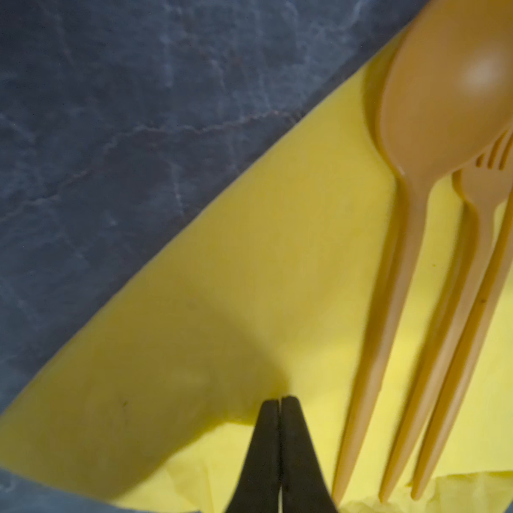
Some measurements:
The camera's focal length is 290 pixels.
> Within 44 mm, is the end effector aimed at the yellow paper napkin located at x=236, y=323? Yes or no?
Yes.
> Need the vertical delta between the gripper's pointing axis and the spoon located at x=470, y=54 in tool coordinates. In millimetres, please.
Up: 97 mm.
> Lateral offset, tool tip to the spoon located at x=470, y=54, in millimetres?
Right: 50 mm.
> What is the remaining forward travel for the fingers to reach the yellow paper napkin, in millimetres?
~7 mm.
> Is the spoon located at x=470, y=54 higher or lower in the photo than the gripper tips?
Higher.
